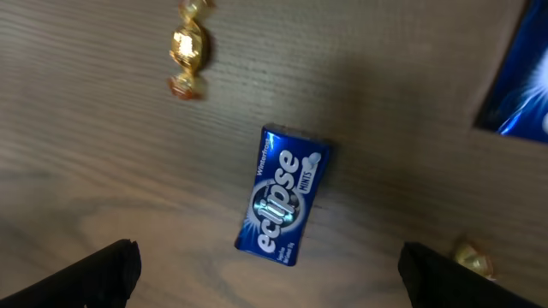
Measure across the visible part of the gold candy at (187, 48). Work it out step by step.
Real span ≈ 2.1 cm
Endpoints: (172, 47), (210, 51)
Span in pixels = √((210 - 172)² + (51 - 47)²) = 38 px
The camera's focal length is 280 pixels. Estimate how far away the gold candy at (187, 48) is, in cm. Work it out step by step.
Depth = focal length × real span / span in pixels = 280 × 2.1 / 38 = 15.5 cm
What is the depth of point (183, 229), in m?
0.192
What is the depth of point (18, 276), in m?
0.227
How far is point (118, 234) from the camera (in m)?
0.203
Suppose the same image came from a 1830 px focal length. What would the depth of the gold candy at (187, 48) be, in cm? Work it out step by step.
Depth = focal length × real span / span in pixels = 1830 × 2.1 / 38 = 101.1 cm
